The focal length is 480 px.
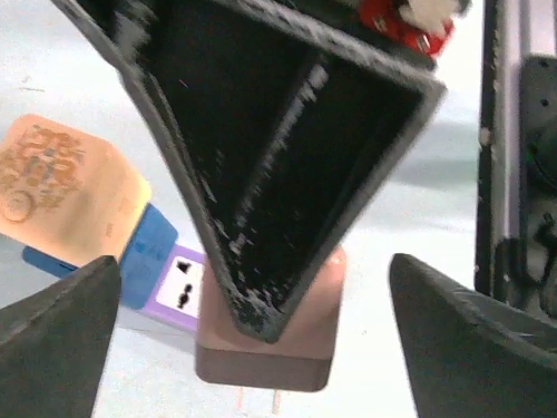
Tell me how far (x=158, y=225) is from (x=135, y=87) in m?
0.195

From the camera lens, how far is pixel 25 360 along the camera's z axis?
0.087 metres

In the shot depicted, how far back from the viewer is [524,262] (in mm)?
337

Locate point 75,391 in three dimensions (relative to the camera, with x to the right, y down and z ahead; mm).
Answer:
(-48, 43, 111)

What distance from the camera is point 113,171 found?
0.716ft

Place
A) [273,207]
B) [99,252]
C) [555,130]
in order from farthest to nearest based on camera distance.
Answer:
[555,130] > [99,252] > [273,207]

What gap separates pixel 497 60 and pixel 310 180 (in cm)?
37.9

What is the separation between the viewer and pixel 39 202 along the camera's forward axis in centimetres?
20.5

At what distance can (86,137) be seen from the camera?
0.215 meters

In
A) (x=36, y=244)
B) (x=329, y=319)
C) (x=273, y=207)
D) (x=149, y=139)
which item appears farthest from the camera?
(x=149, y=139)

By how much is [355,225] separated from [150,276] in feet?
0.506

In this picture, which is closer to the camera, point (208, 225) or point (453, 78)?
point (208, 225)

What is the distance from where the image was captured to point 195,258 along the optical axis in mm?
322

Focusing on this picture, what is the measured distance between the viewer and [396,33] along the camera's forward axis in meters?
0.095

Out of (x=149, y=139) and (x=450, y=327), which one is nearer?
(x=450, y=327)

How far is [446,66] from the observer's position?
1.374ft

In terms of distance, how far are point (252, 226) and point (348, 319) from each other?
233 millimetres

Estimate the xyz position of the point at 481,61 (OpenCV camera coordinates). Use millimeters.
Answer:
(176, -128, 419)

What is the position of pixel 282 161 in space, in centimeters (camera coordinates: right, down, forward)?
(0.1, -1.1, 10.9)

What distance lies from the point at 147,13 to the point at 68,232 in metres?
0.135

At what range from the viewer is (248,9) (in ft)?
0.283

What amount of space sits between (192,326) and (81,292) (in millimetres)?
197

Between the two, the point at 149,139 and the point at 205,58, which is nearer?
the point at 205,58
